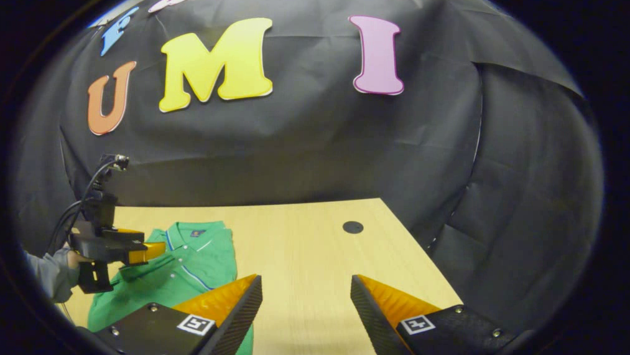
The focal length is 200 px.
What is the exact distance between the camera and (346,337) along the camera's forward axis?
0.670 ft

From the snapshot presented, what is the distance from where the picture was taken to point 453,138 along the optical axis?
0.554 metres

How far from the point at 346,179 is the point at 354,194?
0.221 ft

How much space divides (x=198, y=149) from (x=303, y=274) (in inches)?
18.29

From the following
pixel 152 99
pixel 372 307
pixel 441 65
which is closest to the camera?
pixel 372 307

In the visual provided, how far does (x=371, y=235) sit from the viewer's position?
0.449 m

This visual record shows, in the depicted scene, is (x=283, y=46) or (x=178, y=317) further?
(x=283, y=46)

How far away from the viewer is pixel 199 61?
40.6 centimetres

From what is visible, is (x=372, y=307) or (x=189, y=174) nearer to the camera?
(x=372, y=307)

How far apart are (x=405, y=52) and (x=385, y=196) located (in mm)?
544

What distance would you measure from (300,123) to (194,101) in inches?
12.48

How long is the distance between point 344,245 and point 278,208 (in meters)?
0.240

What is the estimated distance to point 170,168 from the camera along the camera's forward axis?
0.501m

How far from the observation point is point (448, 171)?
595 mm

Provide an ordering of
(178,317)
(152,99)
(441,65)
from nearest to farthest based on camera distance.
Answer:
(178,317) → (152,99) → (441,65)

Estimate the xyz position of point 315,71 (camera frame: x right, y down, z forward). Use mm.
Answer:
(5, -322, 463)

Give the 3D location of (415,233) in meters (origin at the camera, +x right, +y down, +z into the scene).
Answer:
(0.410, 0.246, 0.702)

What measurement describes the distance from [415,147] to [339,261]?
452 millimetres

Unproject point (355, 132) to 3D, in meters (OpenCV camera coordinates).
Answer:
(0.114, -0.142, 0.540)

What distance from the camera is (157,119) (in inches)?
17.40

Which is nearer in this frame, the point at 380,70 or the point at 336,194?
the point at 380,70

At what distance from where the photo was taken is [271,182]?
1.887 ft

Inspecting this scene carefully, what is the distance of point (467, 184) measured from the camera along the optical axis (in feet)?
1.978
